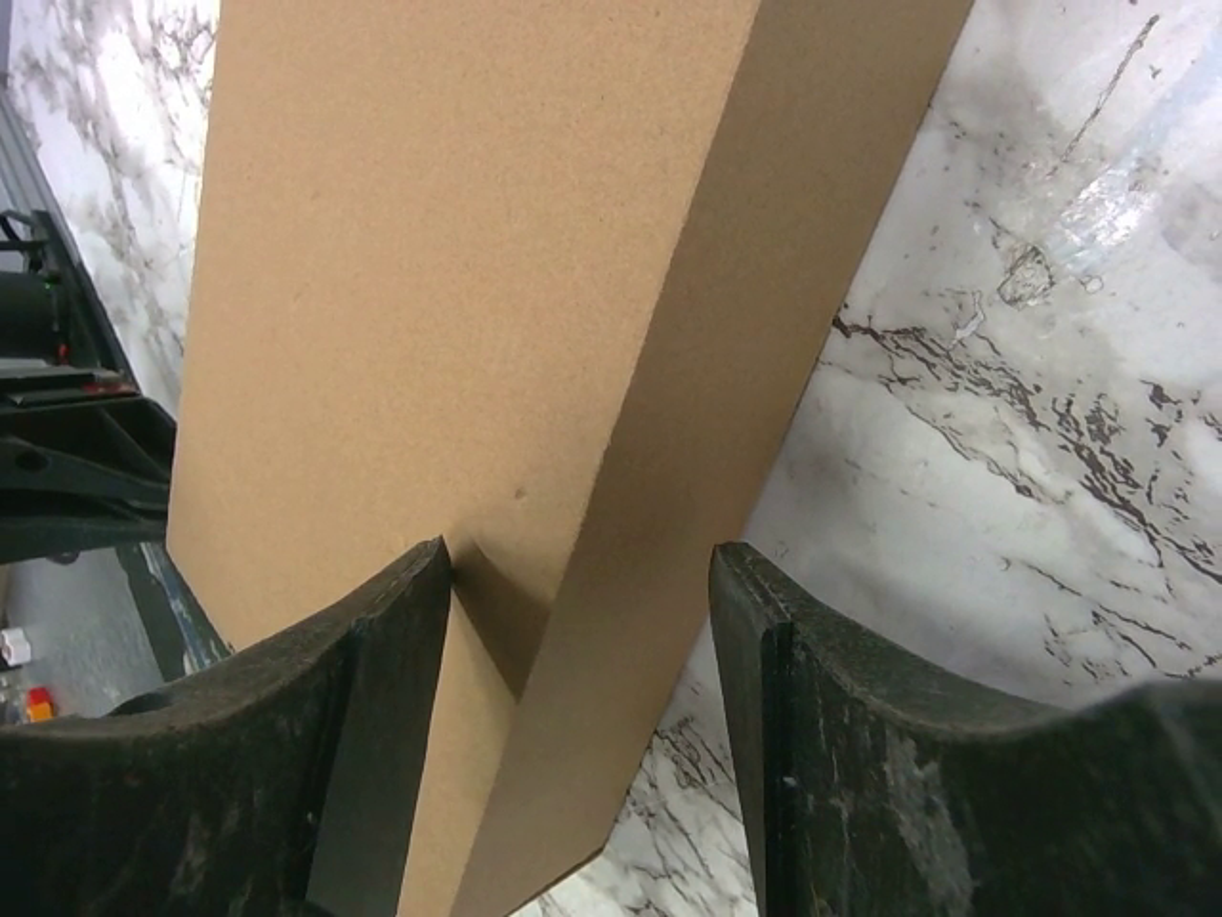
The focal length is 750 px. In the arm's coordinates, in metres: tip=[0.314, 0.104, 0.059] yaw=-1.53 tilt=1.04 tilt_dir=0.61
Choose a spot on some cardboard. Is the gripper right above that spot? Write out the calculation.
Cardboard: pixel (527, 253)
Going straight down, the gripper lands at: (580, 554)
Offset right in the image: about 0.002 m
Offset up in the image: about 0.056 m
Image right, in the arm's axes = (cos(yaw), sin(yaw)) = (cos(-1.53), sin(-1.53)) = (0.041, -0.999)
Image up, in the arm's axes = (-sin(yaw), cos(yaw)) = (0.999, 0.041)
Move = offset right * image right + offset up * image up = 0.002 * (0.041, -0.999) + 0.056 * (0.999, 0.041) = (0.056, 0.000) m
Target = tip + move = (0.314, 0.104) + (0.056, 0.000) = (0.370, 0.104) m
Length of the move = sqrt(0.056^2 + 0.000^2) = 0.056 m
Lined up (within 0.02 m)? 0.056 >= 0.02, so no
